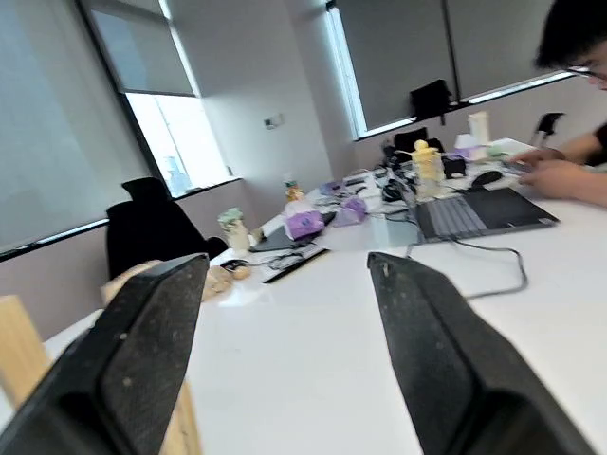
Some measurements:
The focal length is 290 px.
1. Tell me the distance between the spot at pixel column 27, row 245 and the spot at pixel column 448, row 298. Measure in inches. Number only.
71.7
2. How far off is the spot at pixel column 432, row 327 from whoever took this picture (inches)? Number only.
2.5
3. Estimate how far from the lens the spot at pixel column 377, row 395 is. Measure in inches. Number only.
12.5
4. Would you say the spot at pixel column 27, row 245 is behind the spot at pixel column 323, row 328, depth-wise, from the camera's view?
Yes
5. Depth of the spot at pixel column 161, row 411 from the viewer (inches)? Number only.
2.7
